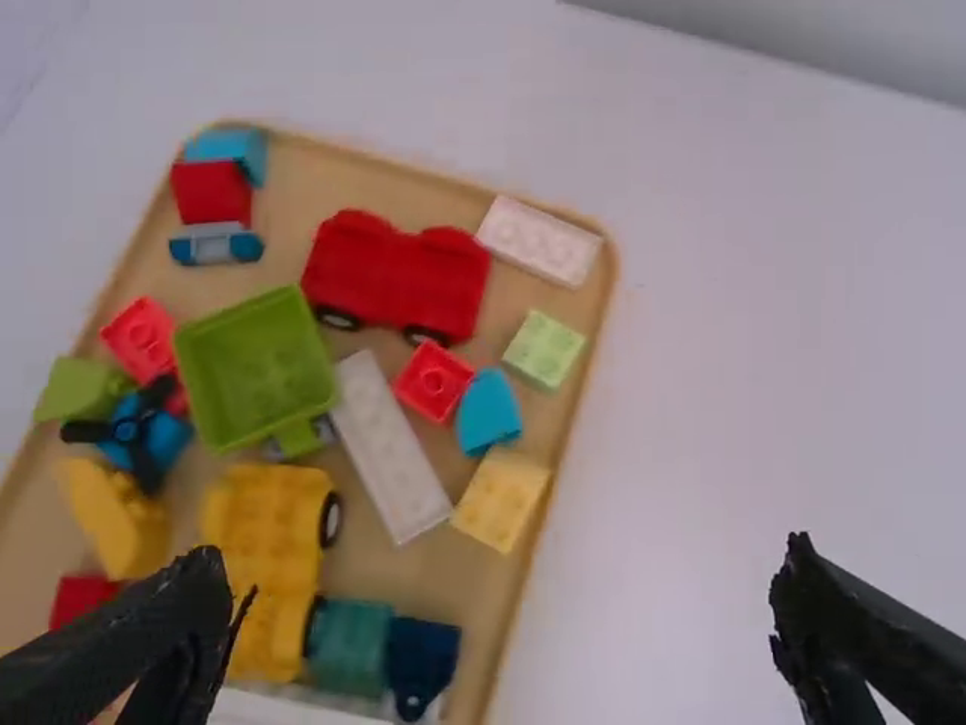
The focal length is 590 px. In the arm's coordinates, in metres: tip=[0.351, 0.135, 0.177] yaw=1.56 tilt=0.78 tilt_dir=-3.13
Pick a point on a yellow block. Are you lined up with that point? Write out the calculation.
Yellow block: at (498, 505)
Where the gripper would land if it went straight down: (510, 571)
Offset right in the picture: about -0.004 m
Offset up in the picture: about 0.030 m
Picture right, in the arm's axes = (cos(yaw), sin(yaw)) = (cos(1.56), sin(1.56)) = (0.011, 1.000)
Picture up, in the arm's axes = (-sin(yaw), cos(yaw)) = (-1.000, 0.011)
Move = offset right * picture right + offset up * picture up = -0.004 * (0.011, 1.000) + 0.030 * (-1.000, 0.011) = (-0.030, -0.004) m
Goal = tip + move = (0.351, 0.135) + (-0.030, -0.004) = (0.321, 0.131) m
Length of the move = sqrt((-0.030)^2 + (-0.004)^2) = 0.030 m
Lined up (within 0.02 m)? 0.030 >= 0.02, so no
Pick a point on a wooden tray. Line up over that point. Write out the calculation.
Wooden tray: at (444, 577)
Where the gripper would land if it went straight down: (510, 571)
Offset right in the picture: about -0.032 m
Offset up in the picture: about -0.003 m
Picture right, in the arm's axes = (cos(yaw), sin(yaw)) = (cos(1.56), sin(1.56)) = (0.011, 1.000)
Picture up, in the arm's axes = (-sin(yaw), cos(yaw)) = (-1.000, 0.011)
Move = offset right * picture right + offset up * picture up = -0.032 * (0.011, 1.000) + (-0.003) * (-1.000, 0.011) = (0.003, -0.032) m
Goal = tip + move = (0.351, 0.135) + (0.003, -0.032) = (0.354, 0.103) m
Length of the move = sqrt(0.003^2 + (-0.032)^2) = 0.032 m
Lined up to begin with (within 0.02 m)? 0.032 >= 0.02, so no
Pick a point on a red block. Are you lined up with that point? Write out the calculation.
Red block: at (430, 385)
Where the gripper would land if it went straight down: (510, 571)
Offset right in the picture: about -0.038 m
Offset up in the picture: about 0.088 m
Picture right, in the arm's axes = (cos(yaw), sin(yaw)) = (cos(1.56), sin(1.56)) = (0.011, 1.000)
Picture up, in the arm's axes = (-sin(yaw), cos(yaw)) = (-1.000, 0.011)
Move = offset right * picture right + offset up * picture up = -0.038 * (0.011, 1.000) + 0.088 * (-1.000, 0.011) = (-0.088, -0.037) m
Goal = tip + move = (0.351, 0.135) + (-0.088, -0.037) = (0.263, 0.098) m
Length of the move = sqrt((-0.088)^2 + (-0.037)^2) = 0.095 m
Lined up (within 0.02 m)? 0.095 >= 0.02, so no
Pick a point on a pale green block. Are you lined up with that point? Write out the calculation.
Pale green block: at (545, 348)
Where the gripper would land if it went straight down: (510, 571)
Offset right in the picture: about 0.020 m
Offset up in the picture: about 0.108 m
Picture right, in the arm's axes = (cos(yaw), sin(yaw)) = (cos(1.56), sin(1.56)) = (0.011, 1.000)
Picture up, in the arm's axes = (-sin(yaw), cos(yaw)) = (-1.000, 0.011)
Move = offset right * picture right + offset up * picture up = 0.020 * (0.011, 1.000) + 0.108 * (-1.000, 0.011) = (-0.108, 0.021) m
Goal = tip + move = (0.351, 0.135) + (-0.108, 0.021) = (0.243, 0.156) m
Length of the move = sqrt((-0.108)^2 + 0.021^2) = 0.110 m
Lined up (within 0.02 m)? 0.110 >= 0.02, so no
